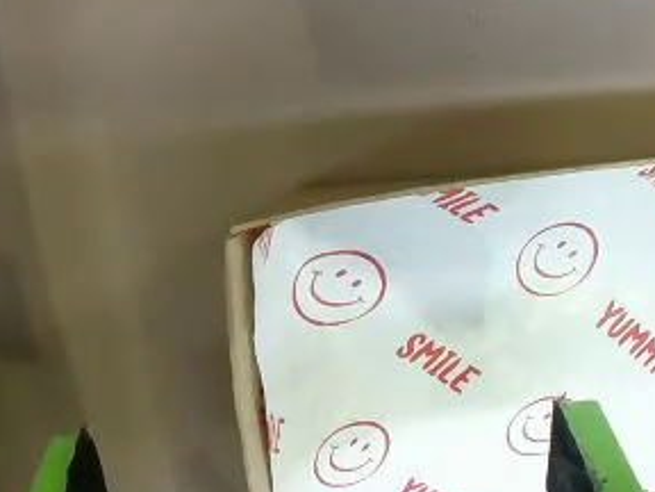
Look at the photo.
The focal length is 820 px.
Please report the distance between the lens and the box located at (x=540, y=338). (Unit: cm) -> about 18.0 cm
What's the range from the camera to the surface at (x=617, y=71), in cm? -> about 15.4 cm
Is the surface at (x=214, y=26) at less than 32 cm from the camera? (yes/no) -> yes
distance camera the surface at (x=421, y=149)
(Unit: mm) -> about 157 mm
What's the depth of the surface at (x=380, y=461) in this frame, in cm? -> about 18.8 cm
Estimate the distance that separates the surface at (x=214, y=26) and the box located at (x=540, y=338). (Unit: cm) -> about 9.8 cm
